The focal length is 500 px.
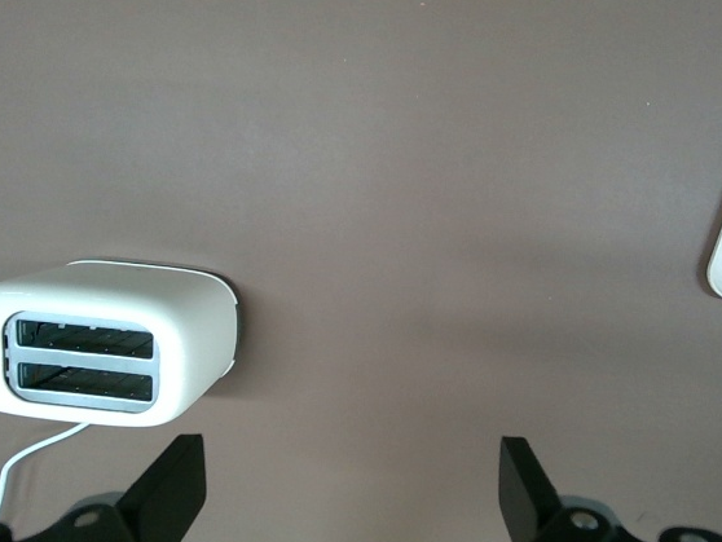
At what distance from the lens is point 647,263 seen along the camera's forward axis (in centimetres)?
57.8

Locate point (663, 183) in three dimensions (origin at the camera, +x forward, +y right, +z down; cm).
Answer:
(56.3, 35.0, -10.2)

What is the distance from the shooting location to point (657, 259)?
576 millimetres

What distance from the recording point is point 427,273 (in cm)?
59.8

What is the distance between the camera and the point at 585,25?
21.48 inches

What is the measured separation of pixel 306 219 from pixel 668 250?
43.0 centimetres

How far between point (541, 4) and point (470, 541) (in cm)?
66.1

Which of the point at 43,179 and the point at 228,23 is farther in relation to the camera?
the point at 43,179

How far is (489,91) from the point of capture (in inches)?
22.17

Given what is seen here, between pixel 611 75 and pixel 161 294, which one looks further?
pixel 611 75

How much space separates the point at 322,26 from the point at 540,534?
22.64 inches

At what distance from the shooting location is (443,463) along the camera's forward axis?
633mm

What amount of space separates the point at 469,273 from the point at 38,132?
0.537 metres

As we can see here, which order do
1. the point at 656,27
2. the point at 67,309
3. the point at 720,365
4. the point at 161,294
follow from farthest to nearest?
the point at 720,365, the point at 656,27, the point at 161,294, the point at 67,309

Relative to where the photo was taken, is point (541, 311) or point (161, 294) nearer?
point (161, 294)

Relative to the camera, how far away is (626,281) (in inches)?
22.93

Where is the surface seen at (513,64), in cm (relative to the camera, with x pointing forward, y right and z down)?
(55.7, 17.1, -23.3)

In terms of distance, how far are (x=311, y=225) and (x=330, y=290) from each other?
0.265 feet

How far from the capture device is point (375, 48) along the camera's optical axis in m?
0.565

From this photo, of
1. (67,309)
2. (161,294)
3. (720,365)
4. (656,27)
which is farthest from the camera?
(720,365)

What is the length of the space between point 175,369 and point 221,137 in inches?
10.84

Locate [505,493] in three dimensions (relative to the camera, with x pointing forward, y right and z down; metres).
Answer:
(0.139, 0.041, 0.063)

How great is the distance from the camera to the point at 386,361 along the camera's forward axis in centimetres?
61.8
